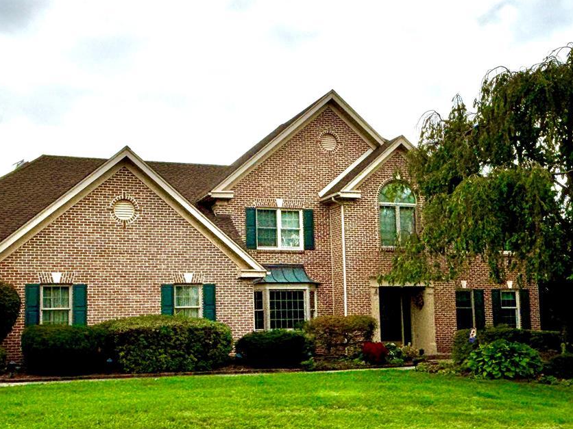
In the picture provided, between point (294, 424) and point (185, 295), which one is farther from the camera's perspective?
point (185, 295)

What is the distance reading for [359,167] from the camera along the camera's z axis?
26737mm

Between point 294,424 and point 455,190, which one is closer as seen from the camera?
point 294,424

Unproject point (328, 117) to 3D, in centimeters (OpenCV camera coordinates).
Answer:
(149, -344, 2745)

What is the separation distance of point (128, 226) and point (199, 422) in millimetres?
11628

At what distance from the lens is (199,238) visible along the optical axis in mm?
22373

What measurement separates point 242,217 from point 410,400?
1367cm

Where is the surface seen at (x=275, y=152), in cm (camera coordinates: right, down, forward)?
(-36, -209, 2643)

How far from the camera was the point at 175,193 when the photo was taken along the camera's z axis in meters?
21.8

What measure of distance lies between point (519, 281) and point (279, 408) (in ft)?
26.8

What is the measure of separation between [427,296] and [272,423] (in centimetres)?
1664

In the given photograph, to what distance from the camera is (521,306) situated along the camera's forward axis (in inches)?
1109

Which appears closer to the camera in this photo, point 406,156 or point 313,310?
point 406,156

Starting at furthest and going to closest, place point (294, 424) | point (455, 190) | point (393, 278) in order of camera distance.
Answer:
point (393, 278) > point (455, 190) > point (294, 424)

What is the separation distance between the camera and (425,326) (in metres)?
26.5

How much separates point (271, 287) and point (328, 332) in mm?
3068

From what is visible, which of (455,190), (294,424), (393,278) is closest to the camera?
(294,424)

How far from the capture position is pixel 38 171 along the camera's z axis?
2618 centimetres

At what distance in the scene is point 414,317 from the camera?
89.2ft

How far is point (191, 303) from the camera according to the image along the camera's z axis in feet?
72.7

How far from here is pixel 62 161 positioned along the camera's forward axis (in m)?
27.2

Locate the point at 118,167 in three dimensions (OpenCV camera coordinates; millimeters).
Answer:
(-4596, -1298, 21453)

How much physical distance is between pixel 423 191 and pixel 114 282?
8.64 m
